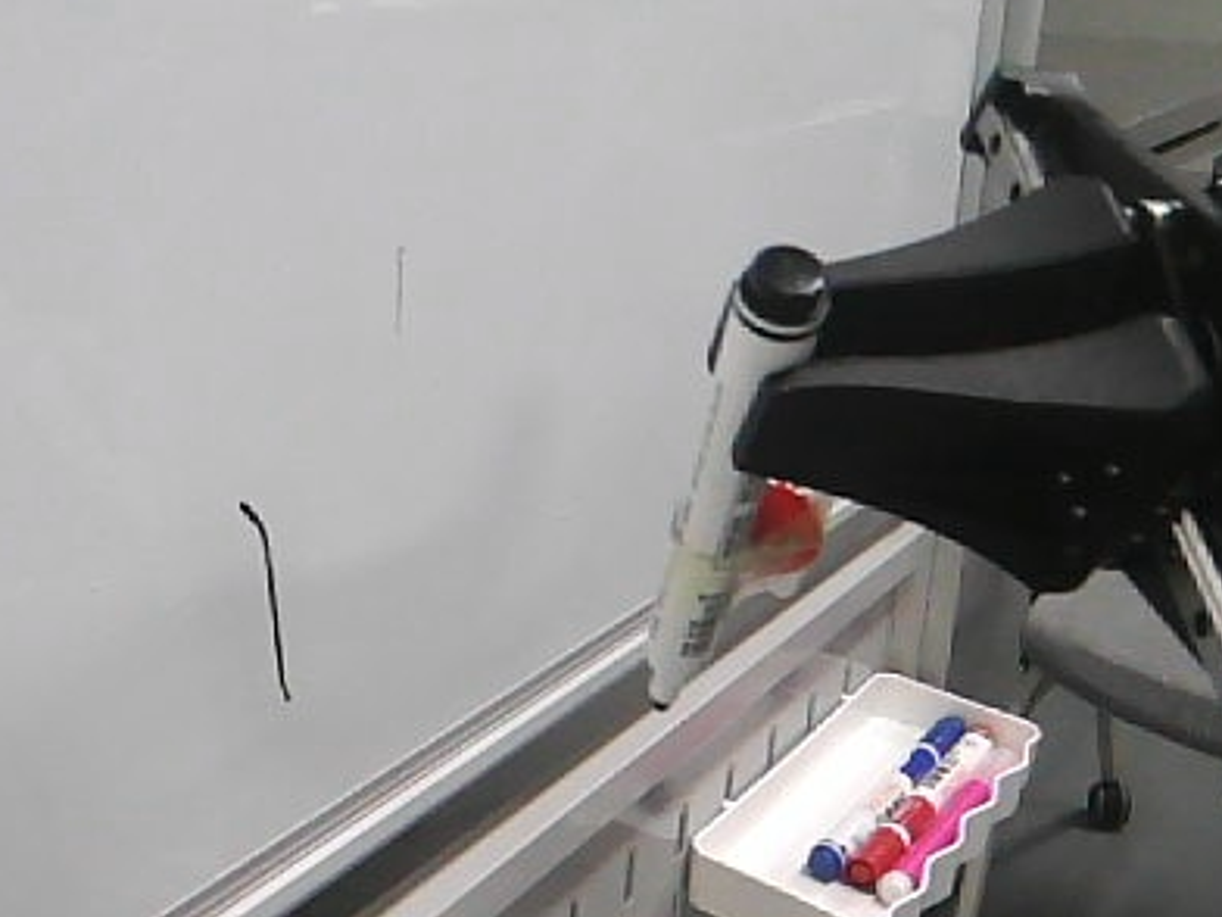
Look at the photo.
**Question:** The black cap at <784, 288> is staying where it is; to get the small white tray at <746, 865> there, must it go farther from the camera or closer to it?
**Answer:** Closer

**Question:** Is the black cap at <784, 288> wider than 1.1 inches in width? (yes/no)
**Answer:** No

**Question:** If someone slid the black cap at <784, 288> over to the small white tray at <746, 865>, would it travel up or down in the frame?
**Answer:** Down

